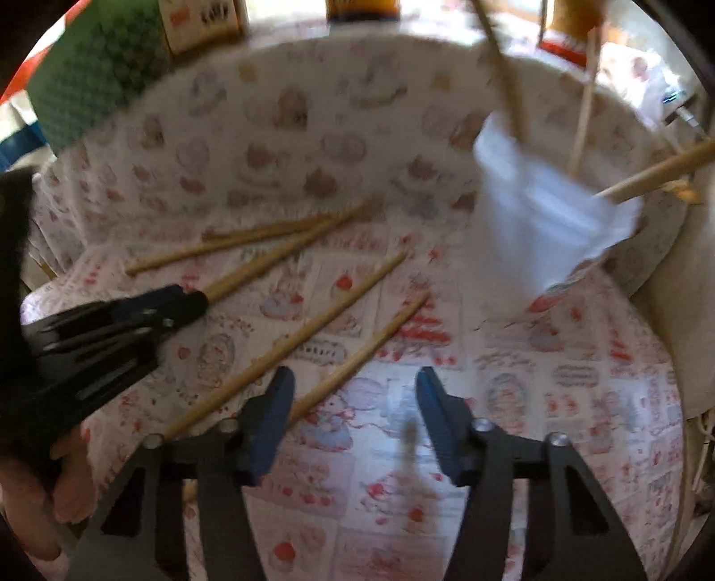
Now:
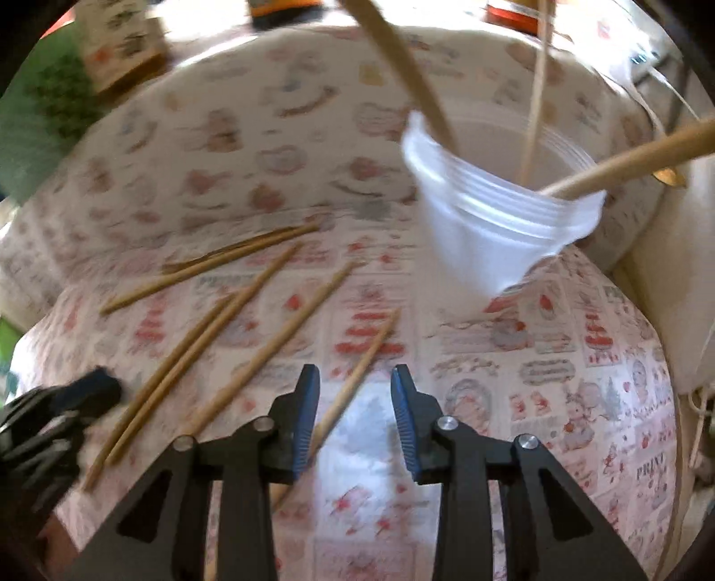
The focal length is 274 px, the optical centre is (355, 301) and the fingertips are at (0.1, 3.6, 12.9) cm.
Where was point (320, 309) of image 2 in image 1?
[370, 292]
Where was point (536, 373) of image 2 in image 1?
[567, 376]
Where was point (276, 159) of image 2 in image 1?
[340, 147]
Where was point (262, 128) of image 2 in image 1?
[332, 115]
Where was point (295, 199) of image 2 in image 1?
[349, 189]
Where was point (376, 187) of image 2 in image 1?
[429, 189]
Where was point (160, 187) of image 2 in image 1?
[214, 155]
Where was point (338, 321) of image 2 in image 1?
[387, 306]
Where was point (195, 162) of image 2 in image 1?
[256, 136]
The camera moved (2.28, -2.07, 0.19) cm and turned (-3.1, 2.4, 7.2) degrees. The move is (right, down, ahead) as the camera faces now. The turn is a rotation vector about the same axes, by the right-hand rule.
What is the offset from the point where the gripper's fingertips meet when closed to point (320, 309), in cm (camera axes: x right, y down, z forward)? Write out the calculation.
Same point in image 1: (370, 292)
Lens distortion: small
Corrected for the turn = (370, 292) rotated by (3.1, -2.4, -7.2) degrees = (356, 276)
Shift in x = 356 - 320 = 36 px
Pixels from centre = 356 - 355 = 1 px
Depth = (focal length × move right - pixels from centre × move ahead) / shift = (274 × 2.28 - 1 × 0.19) / 36 = (624.72 - 0.19) / 36 = 624.53 / 36 = 17.3 cm
Right of the camera = (x - centre x) × depth / focal length = (320 - 355) × 17.3 / 274 = -2.2 cm
Down from the camera = (y - centre y) × depth / focal length = (309 - 301) × 17.3 / 274 = 0.5 cm
From the fingertips = (right, down, depth) - fingertips = (-2.2, 0.5, 17.3) - (0.1, 3.6, 12.9) = (-2.3, -3.1, 4.4) cm
Would closing now pinch that exact spot? no
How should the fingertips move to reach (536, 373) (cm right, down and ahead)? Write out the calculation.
Same point in image 1: (567, 376)
Lens distortion: noticeable, but triangulation still works here
Corrected for the turn = (567, 376) rotated by (3.1, -2.4, -7.2) degrees = (554, 333)
Shift in y = 333 - 373 = -40 px
Pixels from centre = 333 - 301 = 32 px
Depth = (focal length × move down - pixels from centre × move ahead) / shift = (274 × (-2.07) - 32 × 0.19) / (-40) = (-567.18 - 6.08) / (-40) = -573.26 / (-40) = 14.3 cm
Right of the camera ≈ 11.5 cm
Down from the camera ≈ 4.6 cm
From the fingertips = (right, down, depth) - fingertips = (11.5, 4.6, 14.3) - (0.1, 3.6, 12.9) = (11.4, 1.0, 1.4) cm
Would closing now pinch that exact spot? no
